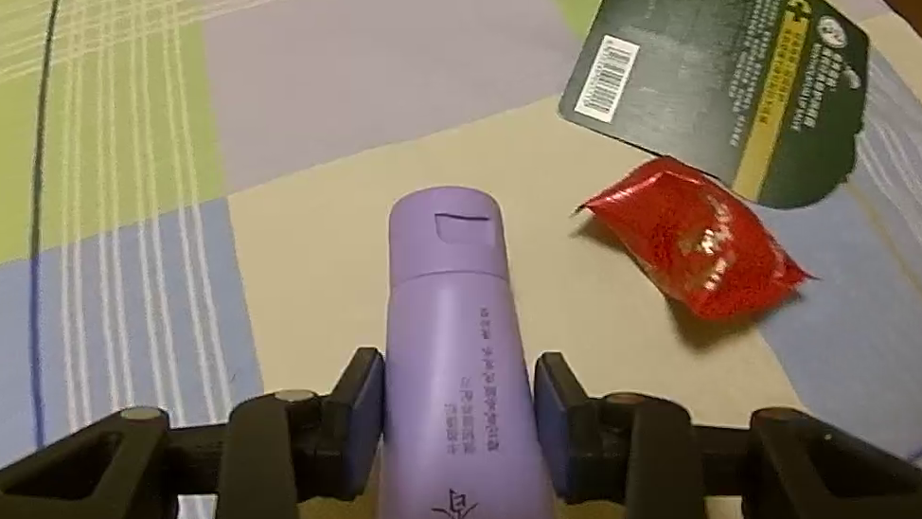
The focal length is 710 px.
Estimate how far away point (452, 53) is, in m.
0.274
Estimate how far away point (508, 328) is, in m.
0.153
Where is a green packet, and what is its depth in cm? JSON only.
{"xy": [710, 61], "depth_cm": 25.0}
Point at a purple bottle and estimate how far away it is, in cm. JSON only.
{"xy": [463, 467], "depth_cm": 12.7}
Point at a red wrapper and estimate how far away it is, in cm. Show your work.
Pixel: (700, 244)
Opposite edges: (652, 281), (738, 201)
Size in the image = √((738 − 652)² + (281 − 201)²) = 117 px
Physical size ≈ 3.5 cm
Depth = focal length × physical size / size in the image = 710 × 3.5 / 117 = 21.2 cm
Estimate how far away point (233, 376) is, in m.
0.192
